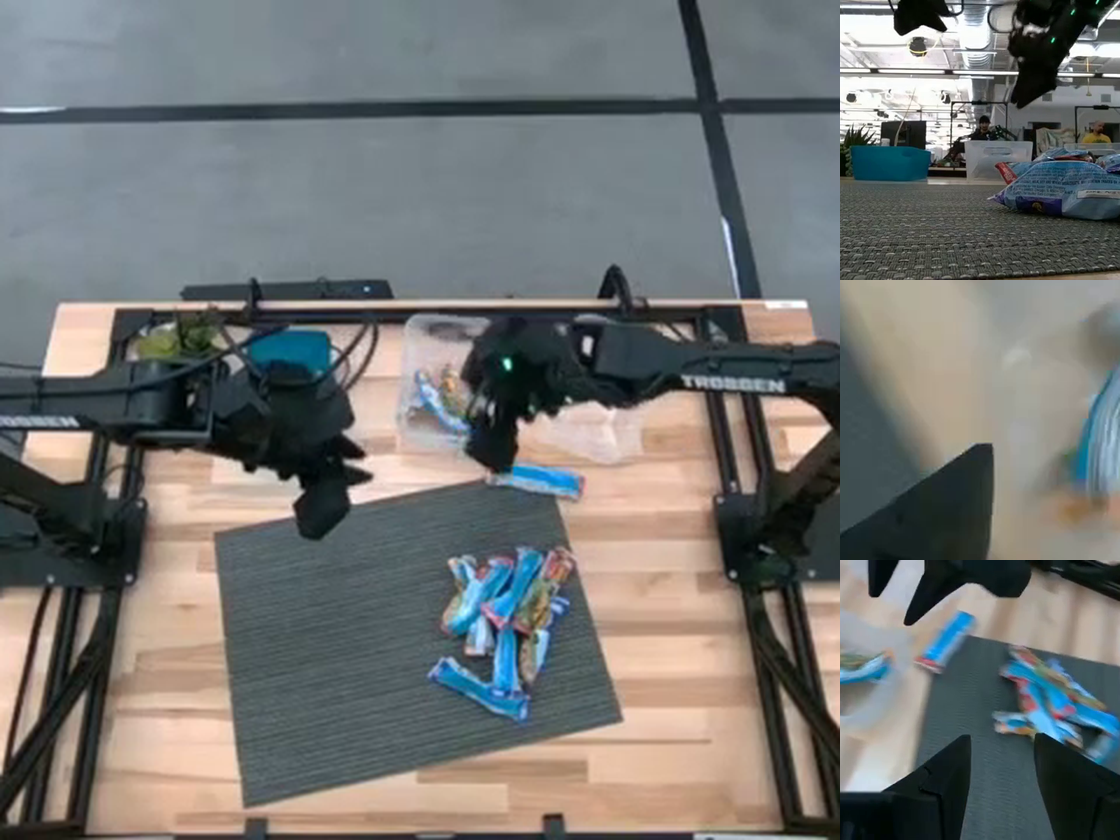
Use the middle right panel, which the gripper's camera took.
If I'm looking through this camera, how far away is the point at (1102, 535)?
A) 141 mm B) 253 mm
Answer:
B
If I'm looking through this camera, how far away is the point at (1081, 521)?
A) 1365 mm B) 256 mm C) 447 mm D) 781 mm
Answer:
B
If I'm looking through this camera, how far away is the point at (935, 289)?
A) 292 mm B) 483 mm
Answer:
A
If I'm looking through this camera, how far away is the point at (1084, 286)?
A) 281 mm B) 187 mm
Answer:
A
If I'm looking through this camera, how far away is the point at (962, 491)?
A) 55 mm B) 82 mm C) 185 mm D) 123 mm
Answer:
B
